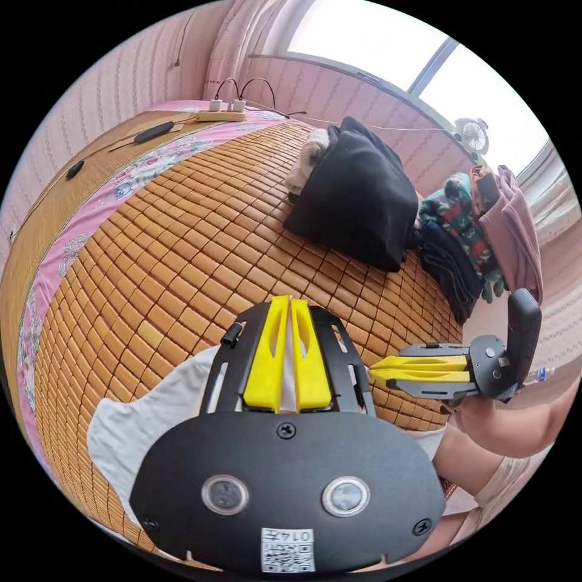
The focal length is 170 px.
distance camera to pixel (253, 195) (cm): 34.5
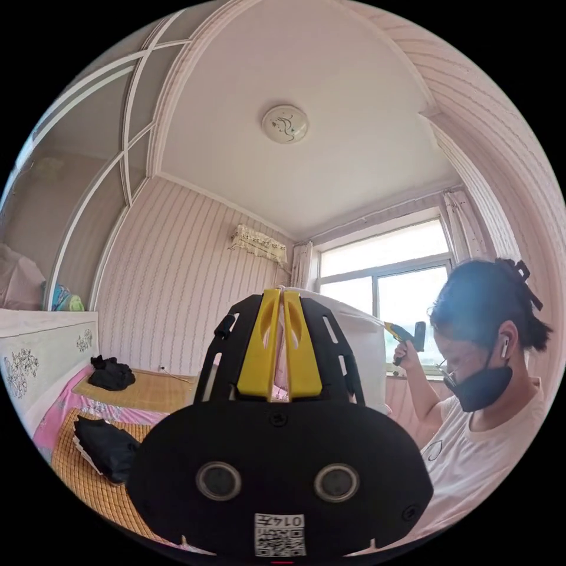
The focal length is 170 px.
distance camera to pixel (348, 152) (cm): 132.2
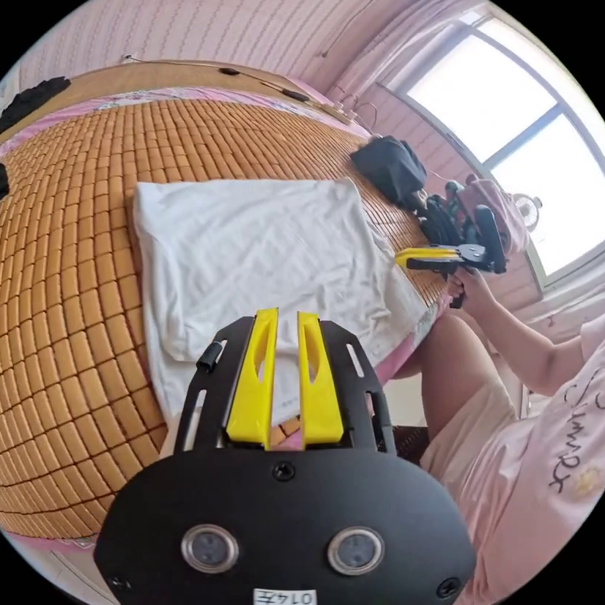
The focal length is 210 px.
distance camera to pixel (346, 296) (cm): 34.7
